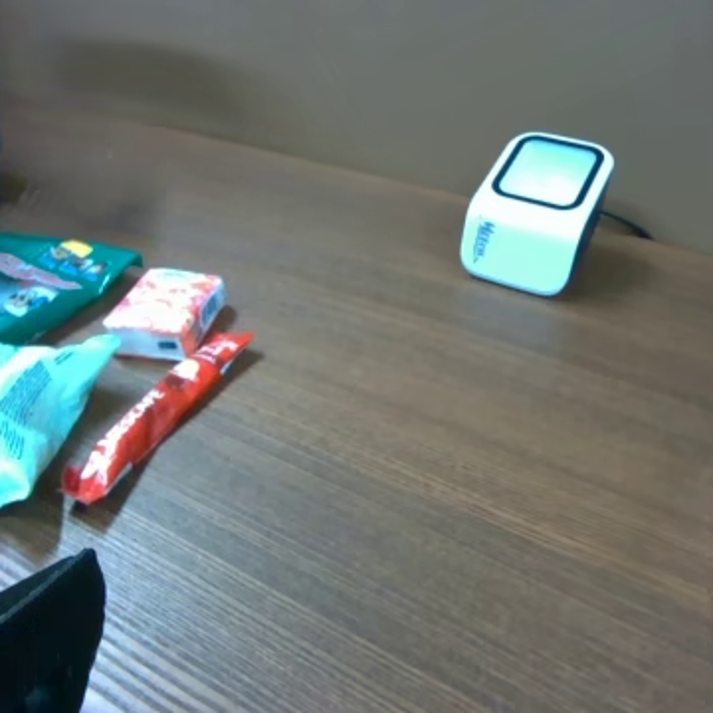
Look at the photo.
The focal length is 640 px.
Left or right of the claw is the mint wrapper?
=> Left.
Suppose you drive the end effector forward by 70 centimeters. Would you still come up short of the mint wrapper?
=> No.
